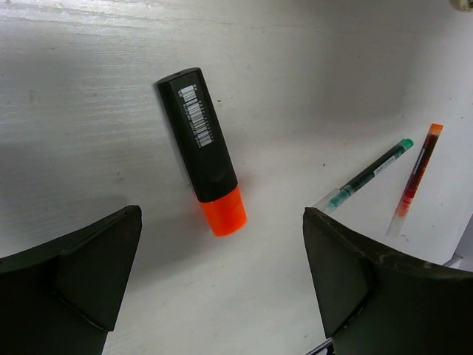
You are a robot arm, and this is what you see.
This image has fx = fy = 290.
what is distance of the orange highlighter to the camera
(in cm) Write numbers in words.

Sixteen centimetres.

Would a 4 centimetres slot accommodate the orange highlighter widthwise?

Yes.

